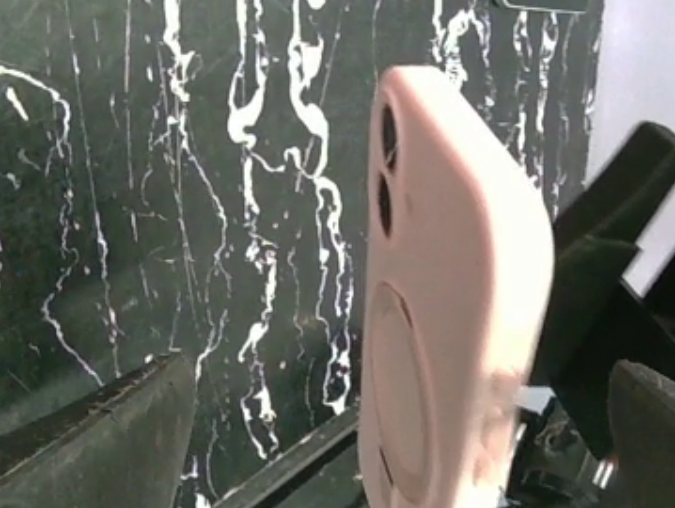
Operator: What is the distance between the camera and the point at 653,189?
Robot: 21.8 cm
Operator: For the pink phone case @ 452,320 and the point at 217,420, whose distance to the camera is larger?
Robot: the point at 217,420
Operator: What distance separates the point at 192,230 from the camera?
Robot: 31.0 cm
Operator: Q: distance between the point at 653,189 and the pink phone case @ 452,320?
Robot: 10.7 cm
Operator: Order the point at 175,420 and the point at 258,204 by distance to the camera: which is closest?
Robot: the point at 175,420
